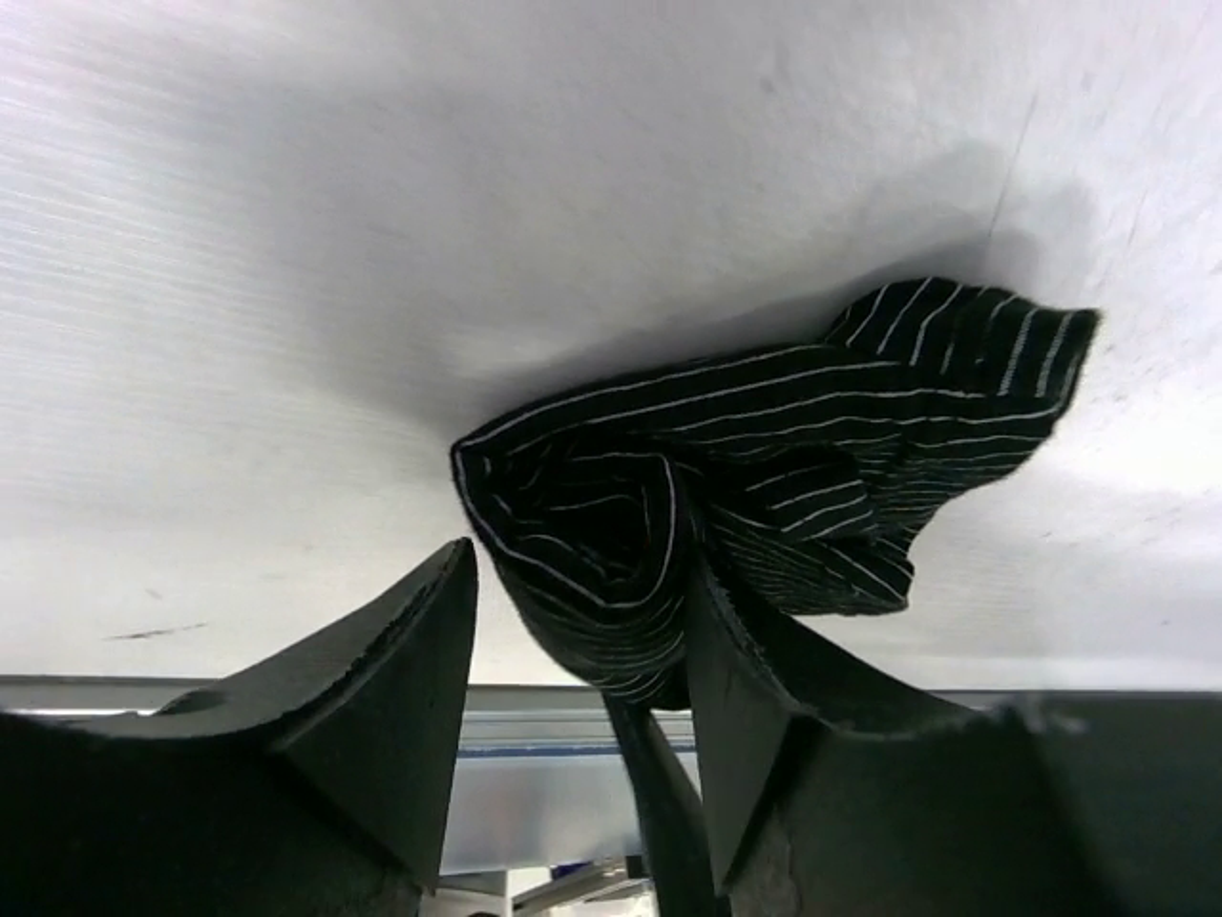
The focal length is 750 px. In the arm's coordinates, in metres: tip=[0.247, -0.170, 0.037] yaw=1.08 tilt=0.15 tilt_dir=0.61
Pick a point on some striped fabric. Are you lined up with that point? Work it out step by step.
Striped fabric: pixel (799, 459)
Where the gripper would land: (581, 553)
Offset right in the image ≈ 0.046 m
Offset up in the image ≈ 0.008 m
Image right, in the arm's axes = (cos(yaw), sin(yaw)) = (cos(1.08), sin(1.08)) = (0.471, 0.882)
Image up, in the arm's axes = (-sin(yaw), cos(yaw)) = (-0.882, 0.471)
Move = offset right × image right + offset up × image up = 0.046 × (0.471, 0.882) + 0.008 × (-0.882, 0.471) = (0.015, 0.044) m
Target = tip + move = (0.247, -0.170) + (0.015, 0.044) = (0.262, -0.126) m
Length of the move = √(0.015² + 0.044²) = 0.046 m
Lined up (within 0.02 m)? 0.046 ≥ 0.02, so no
